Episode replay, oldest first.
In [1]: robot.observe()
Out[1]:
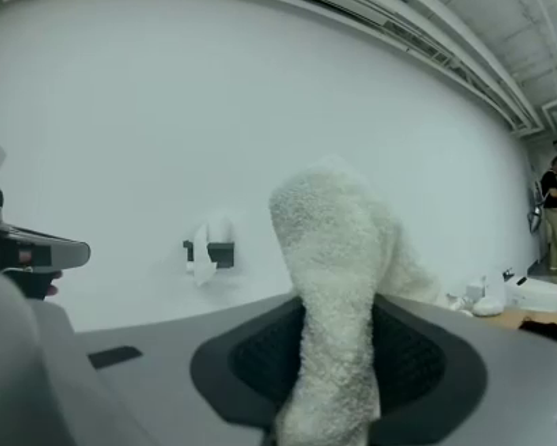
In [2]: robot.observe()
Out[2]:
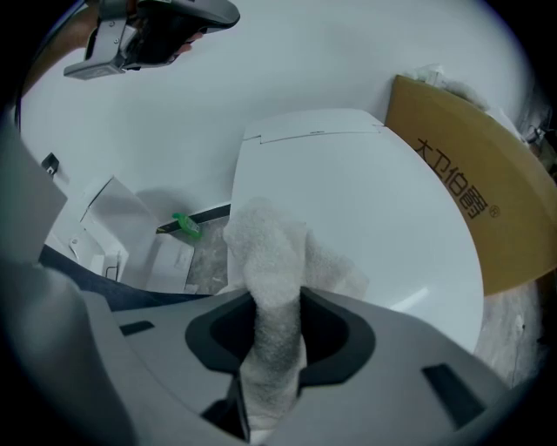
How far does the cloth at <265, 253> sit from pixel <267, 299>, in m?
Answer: About 0.035 meters.
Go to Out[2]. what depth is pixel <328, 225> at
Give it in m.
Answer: About 0.155 meters.
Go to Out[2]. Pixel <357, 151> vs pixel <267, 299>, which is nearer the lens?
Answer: Pixel <267, 299>.
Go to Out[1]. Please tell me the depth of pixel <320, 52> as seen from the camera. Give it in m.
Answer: About 0.907 meters.
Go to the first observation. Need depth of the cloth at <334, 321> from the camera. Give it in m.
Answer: About 0.092 meters.
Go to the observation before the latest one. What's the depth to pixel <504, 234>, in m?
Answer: About 1.333 meters.
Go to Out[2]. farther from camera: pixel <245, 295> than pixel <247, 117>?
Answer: No.
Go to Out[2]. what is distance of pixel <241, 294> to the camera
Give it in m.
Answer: About 0.084 meters.
